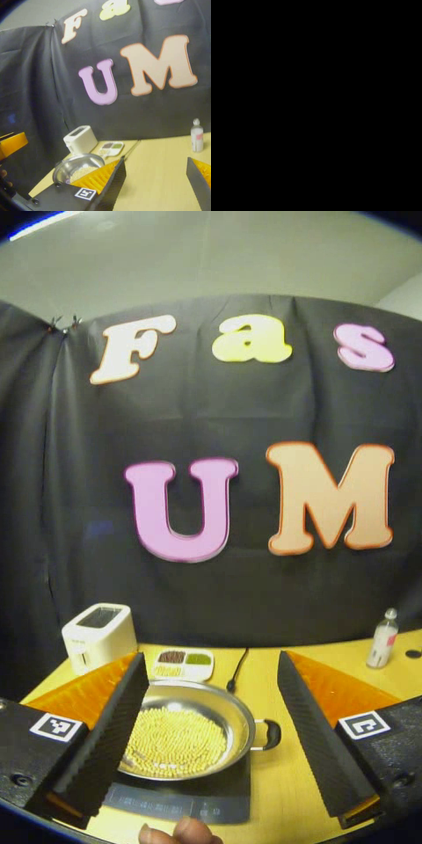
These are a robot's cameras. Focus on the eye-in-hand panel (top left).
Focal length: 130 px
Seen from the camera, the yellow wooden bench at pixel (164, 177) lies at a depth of 40 centimeters.
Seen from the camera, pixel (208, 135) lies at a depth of 54 centimeters.
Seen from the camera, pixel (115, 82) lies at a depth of 72 centimeters.
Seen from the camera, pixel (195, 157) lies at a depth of 43 centimeters.
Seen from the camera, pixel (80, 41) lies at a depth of 74 centimeters.
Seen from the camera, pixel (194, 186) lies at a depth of 7 centimeters.
